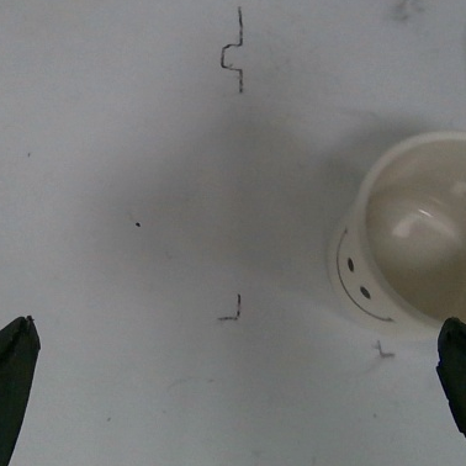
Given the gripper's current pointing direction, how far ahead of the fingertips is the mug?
around 17.3 cm

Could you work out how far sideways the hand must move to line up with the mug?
right by 15.7 cm

